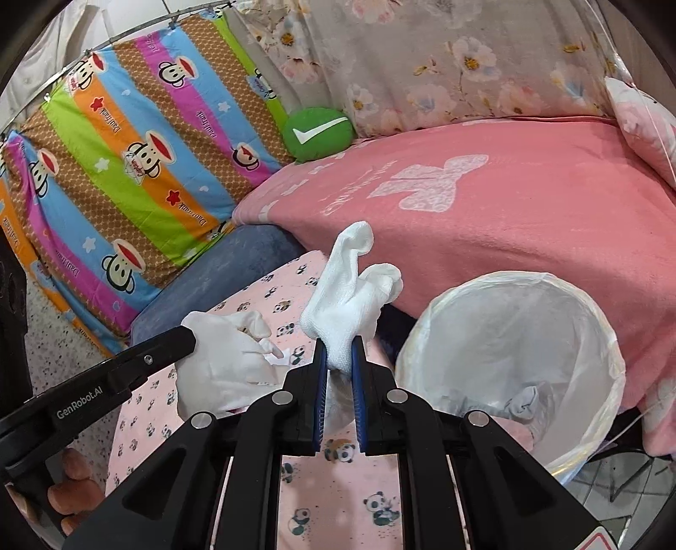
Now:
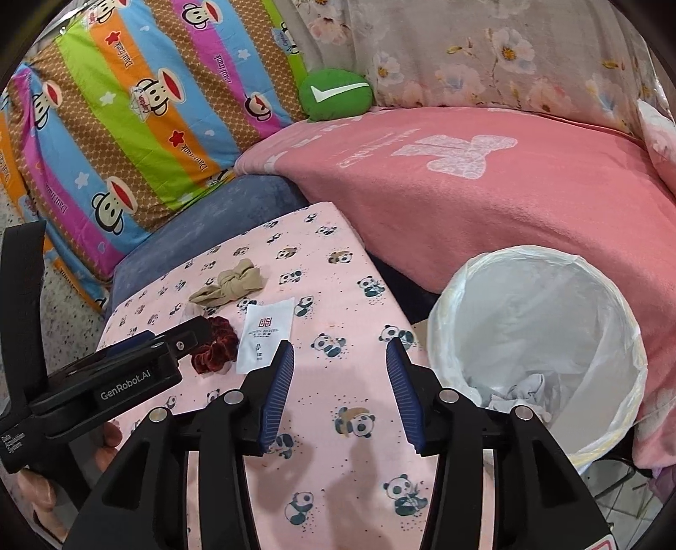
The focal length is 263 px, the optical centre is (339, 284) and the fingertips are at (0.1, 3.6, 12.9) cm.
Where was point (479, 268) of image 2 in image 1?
[445, 305]
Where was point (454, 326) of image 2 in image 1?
[422, 362]
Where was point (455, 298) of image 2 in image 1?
[421, 338]
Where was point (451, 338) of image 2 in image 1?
[417, 374]
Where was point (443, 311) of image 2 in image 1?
[409, 352]
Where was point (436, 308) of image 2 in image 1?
[403, 350]
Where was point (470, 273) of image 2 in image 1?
[436, 311]
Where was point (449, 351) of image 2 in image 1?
[415, 385]
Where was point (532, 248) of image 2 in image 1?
[498, 275]
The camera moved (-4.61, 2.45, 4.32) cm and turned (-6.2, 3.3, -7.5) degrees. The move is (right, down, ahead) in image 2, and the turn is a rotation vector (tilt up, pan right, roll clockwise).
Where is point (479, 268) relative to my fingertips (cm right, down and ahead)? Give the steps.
Match in image 1: (445, 305)
Lens distortion: too large to triangulate
Depth by eye ≈ 25.7 cm
Right of the camera ≈ 15.2 cm
Down from the camera ≈ -1.8 cm
From the fingertips = (right, down, depth) − fingertips = (15.2, -1.8, 25.7) − (0.1, 3.6, 12.9) = (15.1, -5.4, 12.8) cm
Between the fingers? no
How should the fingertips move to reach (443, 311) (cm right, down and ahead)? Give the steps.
Match in image 1: (409, 352)
Lens distortion: small
Corrected for the turn = (409, 352) rotated by (6.2, -3.3, 7.5) degrees = (384, 329)
Shift in x = 384 − 443 = -59 px
Pixels from centre = 384 − 339 = 45 px
Depth = (focal length × move right − pixels from centre × move ahead) / shift = (263 × (-4.61) − 45 × 4.32) / (-59) = (-1212.43 − 194.4) / (-59) = -1406.83 / (-59) = 23.8 cm
Right of the camera ≈ 9.9 cm
Down from the camera ≈ 2.5 cm
From the fingertips = (right, down, depth) − fingertips = (9.9, 2.5, 23.8) − (0.1, 3.6, 12.9) = (9.8, -1.1, 10.9) cm
Between the fingers? no
